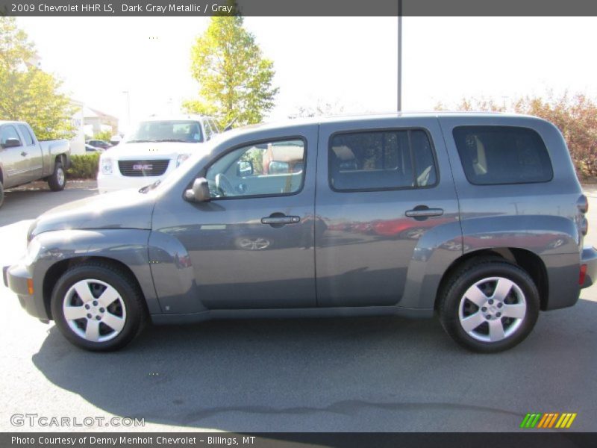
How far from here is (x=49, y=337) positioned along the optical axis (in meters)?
4.94

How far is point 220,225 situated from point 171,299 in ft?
2.29

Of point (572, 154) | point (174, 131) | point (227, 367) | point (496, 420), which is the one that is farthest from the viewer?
point (572, 154)

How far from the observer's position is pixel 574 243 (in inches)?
172

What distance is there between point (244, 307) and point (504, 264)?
6.71ft

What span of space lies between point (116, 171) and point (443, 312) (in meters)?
7.92

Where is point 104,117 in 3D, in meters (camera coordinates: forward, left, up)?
(79.75, 27.14, 14.84)

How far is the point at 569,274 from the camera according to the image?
14.6 feet

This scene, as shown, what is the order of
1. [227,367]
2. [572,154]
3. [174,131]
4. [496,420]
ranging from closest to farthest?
[496,420] < [227,367] < [174,131] < [572,154]

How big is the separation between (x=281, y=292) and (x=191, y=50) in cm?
2007

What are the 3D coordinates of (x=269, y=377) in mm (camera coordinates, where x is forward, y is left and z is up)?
(4117, 212, -1105)

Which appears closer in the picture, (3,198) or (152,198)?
(152,198)

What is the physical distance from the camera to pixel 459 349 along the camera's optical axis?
4.58 metres

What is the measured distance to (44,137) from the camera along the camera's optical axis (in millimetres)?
19812

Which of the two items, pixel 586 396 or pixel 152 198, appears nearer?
pixel 586 396

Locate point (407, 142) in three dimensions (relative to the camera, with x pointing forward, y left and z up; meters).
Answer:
(4.49, -0.86, 0.64)

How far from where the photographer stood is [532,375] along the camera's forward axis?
410 cm

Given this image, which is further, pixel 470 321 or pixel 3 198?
pixel 3 198

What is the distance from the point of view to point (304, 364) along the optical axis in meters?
4.32

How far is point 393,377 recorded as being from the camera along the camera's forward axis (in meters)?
4.10

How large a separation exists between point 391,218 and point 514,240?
37.4 inches

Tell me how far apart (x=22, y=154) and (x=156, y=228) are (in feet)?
35.7

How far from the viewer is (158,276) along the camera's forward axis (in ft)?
14.4
